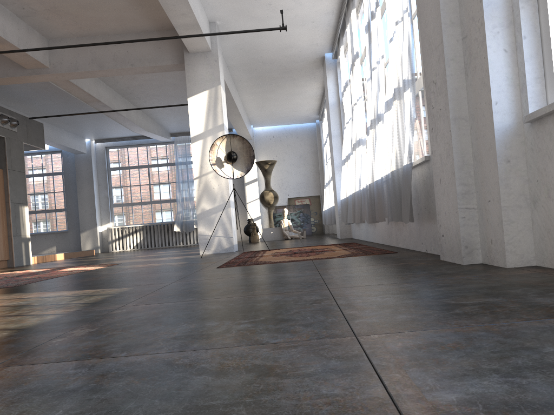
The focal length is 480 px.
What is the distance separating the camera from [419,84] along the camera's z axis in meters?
4.63

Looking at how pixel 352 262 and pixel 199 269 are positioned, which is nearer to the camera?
pixel 352 262

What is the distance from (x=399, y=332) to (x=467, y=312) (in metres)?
0.35

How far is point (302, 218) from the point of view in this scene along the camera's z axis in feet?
55.5

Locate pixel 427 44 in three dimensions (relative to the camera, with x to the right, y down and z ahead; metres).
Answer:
(0.96, -1.28, 3.53)

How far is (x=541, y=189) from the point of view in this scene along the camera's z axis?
267 centimetres

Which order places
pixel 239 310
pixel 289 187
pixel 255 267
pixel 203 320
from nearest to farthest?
pixel 203 320 < pixel 239 310 < pixel 255 267 < pixel 289 187

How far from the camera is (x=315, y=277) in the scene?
10.4 feet

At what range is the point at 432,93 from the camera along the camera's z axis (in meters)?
3.52

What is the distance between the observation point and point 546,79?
273cm

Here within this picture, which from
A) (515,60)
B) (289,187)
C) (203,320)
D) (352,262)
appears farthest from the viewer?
(289,187)

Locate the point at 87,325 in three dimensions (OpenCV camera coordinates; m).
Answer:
(-0.90, 0.46, 2.06)

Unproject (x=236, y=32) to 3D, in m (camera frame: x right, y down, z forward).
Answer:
(-0.92, -2.80, 7.24)

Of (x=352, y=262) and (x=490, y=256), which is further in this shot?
(x=352, y=262)

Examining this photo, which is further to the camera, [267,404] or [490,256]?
[490,256]

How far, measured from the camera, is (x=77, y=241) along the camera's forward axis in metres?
17.0

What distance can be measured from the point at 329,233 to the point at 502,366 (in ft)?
50.3

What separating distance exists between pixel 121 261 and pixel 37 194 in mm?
10800

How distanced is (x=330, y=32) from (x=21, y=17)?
5.20 meters

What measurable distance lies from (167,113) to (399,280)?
12650 millimetres

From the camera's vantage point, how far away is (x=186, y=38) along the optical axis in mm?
7584

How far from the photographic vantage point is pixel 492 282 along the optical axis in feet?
7.49

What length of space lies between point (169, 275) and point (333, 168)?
22.0ft
